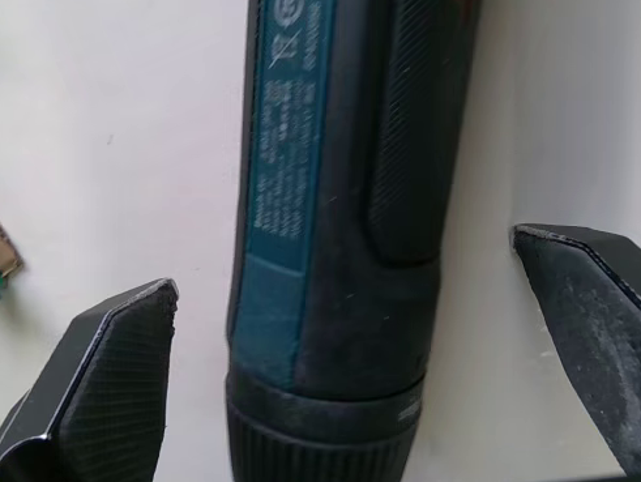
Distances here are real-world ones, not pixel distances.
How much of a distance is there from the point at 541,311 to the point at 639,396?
0.029m

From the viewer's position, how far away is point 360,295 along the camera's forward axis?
88 millimetres

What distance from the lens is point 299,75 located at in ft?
0.257

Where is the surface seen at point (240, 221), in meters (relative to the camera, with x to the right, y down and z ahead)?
(-0.013, -0.003, 0.084)

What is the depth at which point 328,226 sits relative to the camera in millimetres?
85

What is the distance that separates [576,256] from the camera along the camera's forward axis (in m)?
0.080

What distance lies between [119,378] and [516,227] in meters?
0.075

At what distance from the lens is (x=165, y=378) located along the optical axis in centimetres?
9.3

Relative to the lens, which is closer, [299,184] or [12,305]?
[299,184]

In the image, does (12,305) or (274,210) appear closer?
(274,210)

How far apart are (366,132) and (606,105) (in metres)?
0.049

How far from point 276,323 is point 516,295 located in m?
0.051

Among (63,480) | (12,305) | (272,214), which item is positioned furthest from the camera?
(12,305)

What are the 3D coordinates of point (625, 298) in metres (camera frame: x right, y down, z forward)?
(0.041, 0.008, 0.069)

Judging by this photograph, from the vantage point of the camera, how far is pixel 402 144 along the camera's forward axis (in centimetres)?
8.2

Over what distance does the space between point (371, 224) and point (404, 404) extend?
35 millimetres

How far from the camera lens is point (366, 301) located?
88mm

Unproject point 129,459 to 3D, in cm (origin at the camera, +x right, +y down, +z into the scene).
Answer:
(-2.8, 3.2, 7.4)

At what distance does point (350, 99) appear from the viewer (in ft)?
0.251

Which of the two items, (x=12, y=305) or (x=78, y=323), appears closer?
(x=78, y=323)

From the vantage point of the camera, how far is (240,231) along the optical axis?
0.084 m

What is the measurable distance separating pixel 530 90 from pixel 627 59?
0.055 feet

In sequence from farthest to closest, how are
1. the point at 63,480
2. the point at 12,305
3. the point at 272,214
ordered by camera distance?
the point at 12,305 → the point at 272,214 → the point at 63,480
